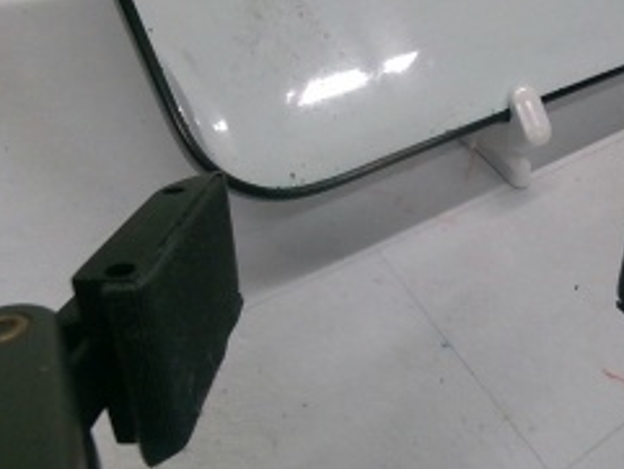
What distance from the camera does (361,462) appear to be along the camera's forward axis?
148 millimetres

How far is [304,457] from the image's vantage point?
0.149 m

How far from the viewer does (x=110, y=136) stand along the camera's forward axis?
0.756 ft

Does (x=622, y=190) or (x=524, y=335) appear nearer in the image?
(x=524, y=335)

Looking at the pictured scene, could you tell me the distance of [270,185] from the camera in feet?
0.552

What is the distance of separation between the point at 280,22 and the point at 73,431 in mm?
140

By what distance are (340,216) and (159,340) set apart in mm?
133

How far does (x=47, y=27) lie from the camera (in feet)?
0.906

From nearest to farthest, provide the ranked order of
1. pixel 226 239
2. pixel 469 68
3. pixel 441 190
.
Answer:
1. pixel 226 239
2. pixel 469 68
3. pixel 441 190

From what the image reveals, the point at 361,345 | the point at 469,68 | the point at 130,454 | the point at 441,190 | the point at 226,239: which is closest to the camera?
the point at 226,239

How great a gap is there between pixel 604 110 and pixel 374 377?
178 millimetres

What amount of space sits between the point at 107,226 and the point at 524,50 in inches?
6.31

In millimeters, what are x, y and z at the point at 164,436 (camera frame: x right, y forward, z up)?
(-21, 82, -29)

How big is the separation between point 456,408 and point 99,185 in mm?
146

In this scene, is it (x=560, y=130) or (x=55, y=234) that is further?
(x=560, y=130)

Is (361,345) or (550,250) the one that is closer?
(361,345)

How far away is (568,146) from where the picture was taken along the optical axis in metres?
0.233

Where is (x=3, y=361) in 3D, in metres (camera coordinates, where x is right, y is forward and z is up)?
(-0.036, 0.071, -0.015)

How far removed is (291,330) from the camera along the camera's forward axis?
0.174 metres

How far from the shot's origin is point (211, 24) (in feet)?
0.542

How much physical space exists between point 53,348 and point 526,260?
16.2 cm

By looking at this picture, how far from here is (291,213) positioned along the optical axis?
0.677ft

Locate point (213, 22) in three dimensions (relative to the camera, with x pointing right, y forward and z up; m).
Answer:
(-0.027, 0.165, 0.059)
